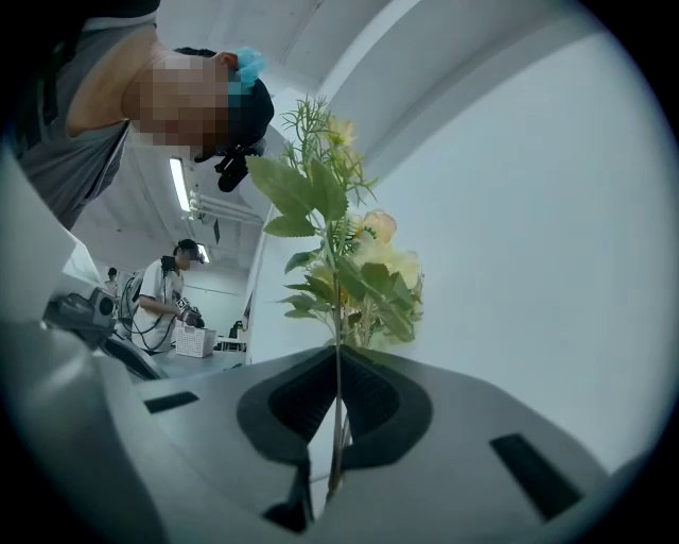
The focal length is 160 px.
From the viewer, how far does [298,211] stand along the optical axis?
0.366ft

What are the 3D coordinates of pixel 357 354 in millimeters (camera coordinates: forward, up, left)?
(86, -49, -9)

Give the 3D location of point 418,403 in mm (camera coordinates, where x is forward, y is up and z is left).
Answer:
(44, -47, -28)

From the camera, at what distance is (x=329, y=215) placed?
0.374ft

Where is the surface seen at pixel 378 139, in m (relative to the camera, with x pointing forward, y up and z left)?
(0.330, 0.323, -0.093)

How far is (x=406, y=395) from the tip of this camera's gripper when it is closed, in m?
0.067

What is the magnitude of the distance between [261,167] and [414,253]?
19.7cm

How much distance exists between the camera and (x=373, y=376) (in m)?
0.065

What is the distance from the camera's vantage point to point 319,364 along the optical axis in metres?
0.078

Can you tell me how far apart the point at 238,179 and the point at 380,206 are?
24.7 cm

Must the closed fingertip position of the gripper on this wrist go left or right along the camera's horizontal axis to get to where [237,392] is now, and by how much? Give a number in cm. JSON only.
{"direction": "left", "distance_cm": 3.3}

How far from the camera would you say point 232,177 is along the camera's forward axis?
0.656 ft

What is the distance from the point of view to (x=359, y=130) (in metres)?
0.311

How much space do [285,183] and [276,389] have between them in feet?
0.401

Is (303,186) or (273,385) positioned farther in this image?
(303,186)

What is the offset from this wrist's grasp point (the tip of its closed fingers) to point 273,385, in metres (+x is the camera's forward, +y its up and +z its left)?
(-0.051, 0.005, 0.021)

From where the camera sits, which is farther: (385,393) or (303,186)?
(303,186)

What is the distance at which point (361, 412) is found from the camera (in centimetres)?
7.0

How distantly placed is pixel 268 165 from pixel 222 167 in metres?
0.196

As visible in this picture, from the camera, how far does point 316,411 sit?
74mm

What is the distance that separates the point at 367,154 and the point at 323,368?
0.459 metres

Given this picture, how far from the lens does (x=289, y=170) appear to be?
0.101 meters

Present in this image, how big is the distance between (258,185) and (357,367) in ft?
0.441
